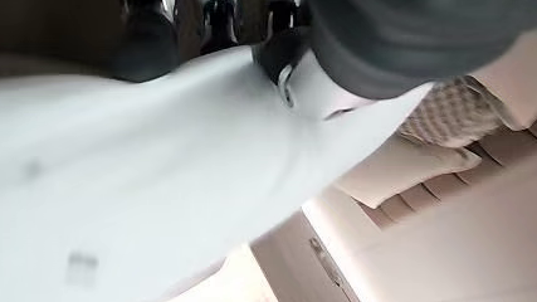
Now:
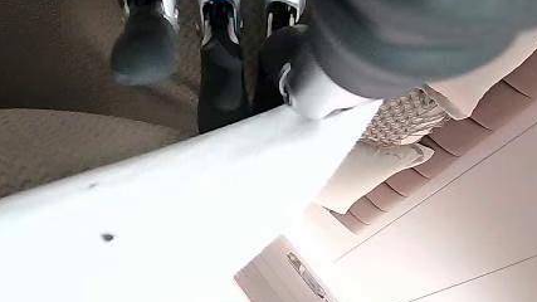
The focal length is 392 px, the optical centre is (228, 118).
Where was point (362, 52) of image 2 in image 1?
on the gripper
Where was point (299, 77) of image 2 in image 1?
on the gripper
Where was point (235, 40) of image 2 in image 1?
on the gripper
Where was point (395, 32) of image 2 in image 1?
on the gripper
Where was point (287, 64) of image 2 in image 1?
on the gripper
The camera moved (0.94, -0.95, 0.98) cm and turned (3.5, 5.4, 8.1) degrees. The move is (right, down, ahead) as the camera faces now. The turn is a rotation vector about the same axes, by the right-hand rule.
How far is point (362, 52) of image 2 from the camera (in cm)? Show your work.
Match in image 1: it moves with the camera, so can't triangulate
Depth ≈ 7.5 cm
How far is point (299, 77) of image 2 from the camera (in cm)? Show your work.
Match in image 1: it moves with the camera, so can't triangulate
Depth ≈ 10.4 cm
